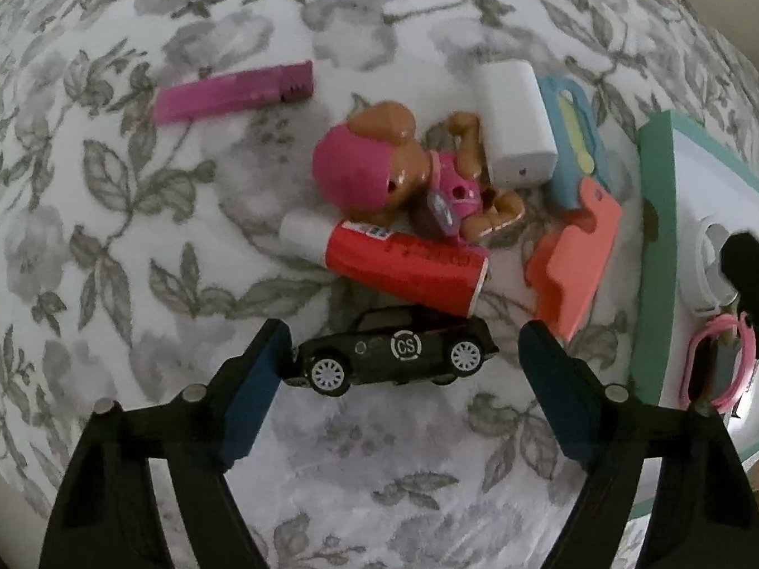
(1) If this photo were rotated 180 degrees, which would then sit nearer the bottom edge, the black toy car or the red tube?
Solution: the red tube
(2) After rotating the image 180 degrees, would the red tube be shown lower than the black toy car?
Solution: yes
